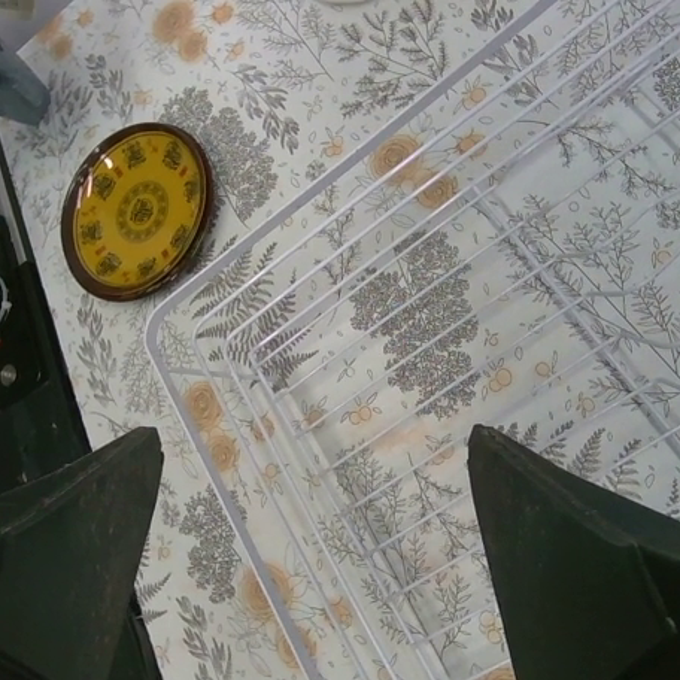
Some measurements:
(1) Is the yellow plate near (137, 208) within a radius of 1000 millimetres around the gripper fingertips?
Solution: yes
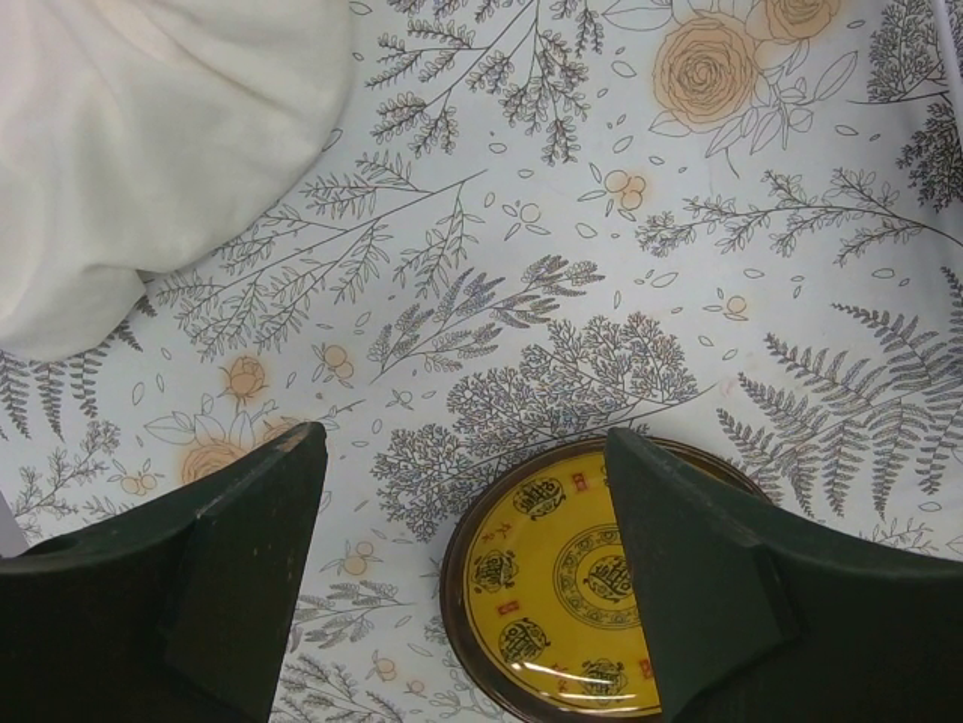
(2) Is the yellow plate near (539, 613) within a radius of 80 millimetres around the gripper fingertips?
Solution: no
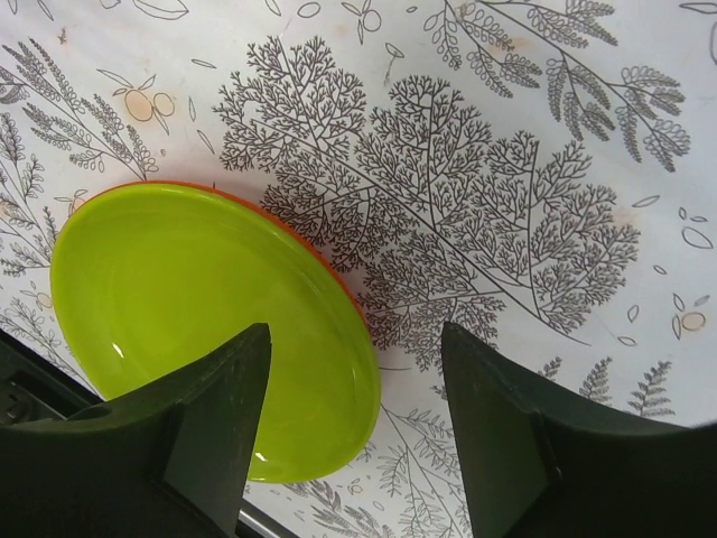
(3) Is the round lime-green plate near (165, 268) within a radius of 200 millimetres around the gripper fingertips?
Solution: yes
